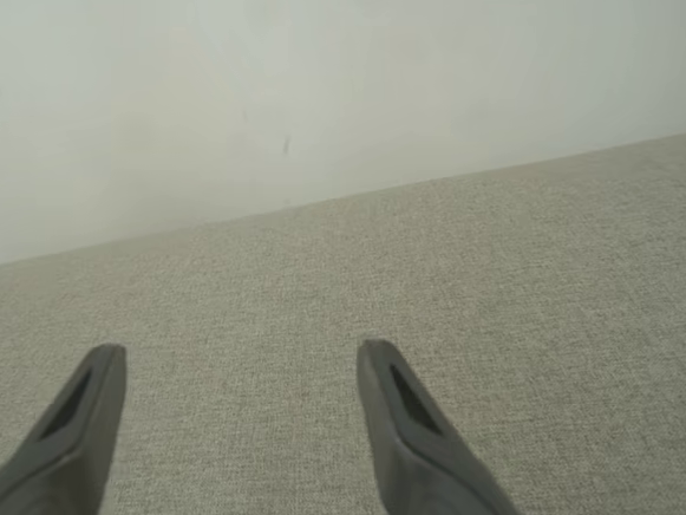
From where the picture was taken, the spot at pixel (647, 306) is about 238 mm away.
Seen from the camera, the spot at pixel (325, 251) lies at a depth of 324 mm.
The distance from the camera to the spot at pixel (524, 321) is 239 mm.
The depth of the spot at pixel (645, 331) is 226 mm.
